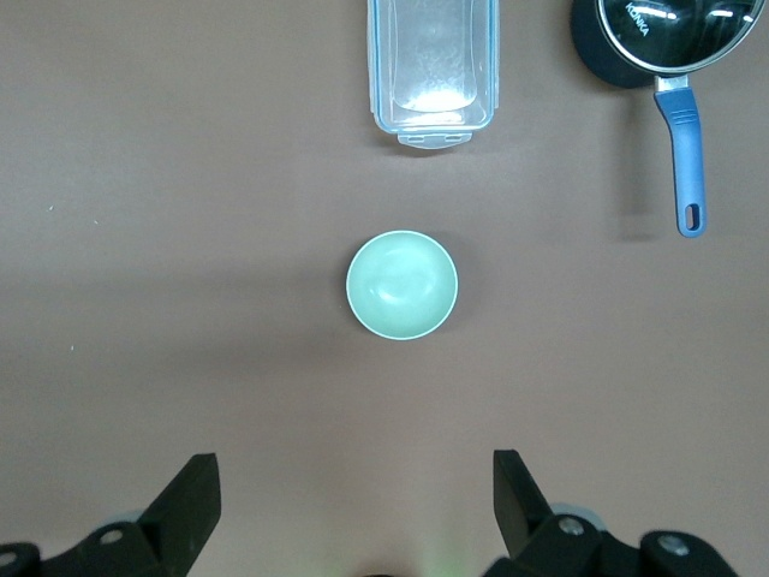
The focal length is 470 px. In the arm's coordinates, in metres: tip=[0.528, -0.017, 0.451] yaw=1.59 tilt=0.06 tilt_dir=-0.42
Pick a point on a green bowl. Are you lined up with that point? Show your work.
Green bowl: pixel (401, 275)
Where the gripper would land: (384, 276)
Gap right in the image ≈ 0.022 m
Gap up in the image ≈ 0.002 m
Image right, in the arm's axes = (cos(yaw), sin(yaw)) = (cos(1.59), sin(1.59)) = (-0.019, 1.000)
Image up, in the arm's axes = (-sin(yaw), cos(yaw)) = (-1.000, -0.019)
Move = gap right · image right + gap up · image up = 0.022 · (-0.019, 1.000) + 0.002 · (-1.000, -0.019) = (-0.002, 0.022) m
Goal = tip + move = (0.528, -0.017) + (-0.002, 0.022) = (0.526, 0.005) m
Length of the move = √((-0.002)² + 0.022²) = 0.022 m
Lined up (within 0.02 m)? 0.022 ≥ 0.02, so no
